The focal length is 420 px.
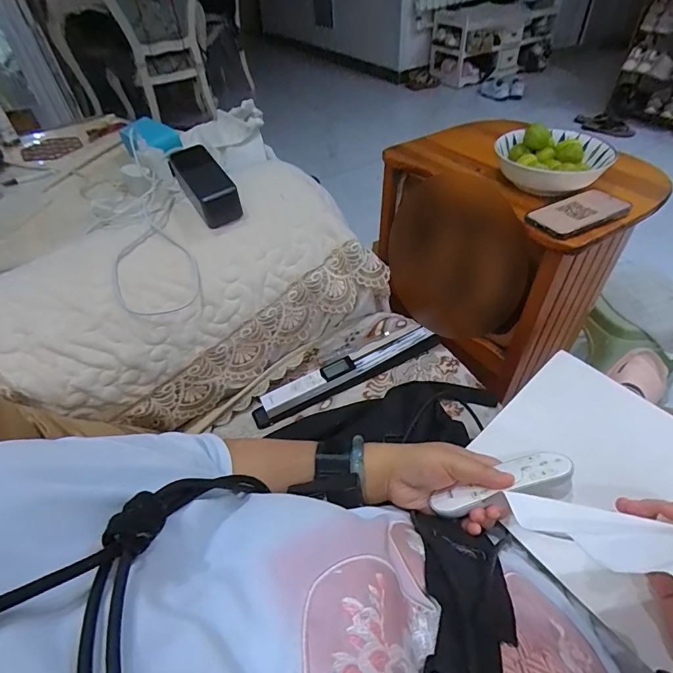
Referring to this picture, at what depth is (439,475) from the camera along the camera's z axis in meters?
0.409

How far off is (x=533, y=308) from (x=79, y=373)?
26.50 inches

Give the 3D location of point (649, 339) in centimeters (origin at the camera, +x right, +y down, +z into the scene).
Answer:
(75.1, 0.7, 101.7)

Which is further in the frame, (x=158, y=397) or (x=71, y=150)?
(x=71, y=150)

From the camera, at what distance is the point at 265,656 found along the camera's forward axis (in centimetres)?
19.3

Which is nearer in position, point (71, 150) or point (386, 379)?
point (386, 379)

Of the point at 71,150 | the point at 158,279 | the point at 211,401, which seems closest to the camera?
the point at 158,279

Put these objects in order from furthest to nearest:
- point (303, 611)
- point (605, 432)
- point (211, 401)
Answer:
point (211, 401), point (605, 432), point (303, 611)

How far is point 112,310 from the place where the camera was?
1.787ft

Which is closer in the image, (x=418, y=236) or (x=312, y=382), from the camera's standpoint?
(x=312, y=382)

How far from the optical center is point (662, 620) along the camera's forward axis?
331 millimetres

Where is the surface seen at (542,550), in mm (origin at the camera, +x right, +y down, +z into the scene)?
(193, 201, 397)

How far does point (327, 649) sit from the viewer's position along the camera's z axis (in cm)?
20.2

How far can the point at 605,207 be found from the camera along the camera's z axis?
2.118 feet

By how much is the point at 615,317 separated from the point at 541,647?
0.967 m

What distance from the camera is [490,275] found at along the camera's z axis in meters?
0.863

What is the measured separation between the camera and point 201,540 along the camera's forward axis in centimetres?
24.1

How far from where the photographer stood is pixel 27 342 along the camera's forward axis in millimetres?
515

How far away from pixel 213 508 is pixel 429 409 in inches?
13.09

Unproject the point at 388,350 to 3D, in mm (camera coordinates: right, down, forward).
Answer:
(84, 23, 691)

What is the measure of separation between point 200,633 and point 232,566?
0.048 m

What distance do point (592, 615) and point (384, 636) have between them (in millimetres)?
242

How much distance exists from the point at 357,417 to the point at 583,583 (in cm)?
29.8
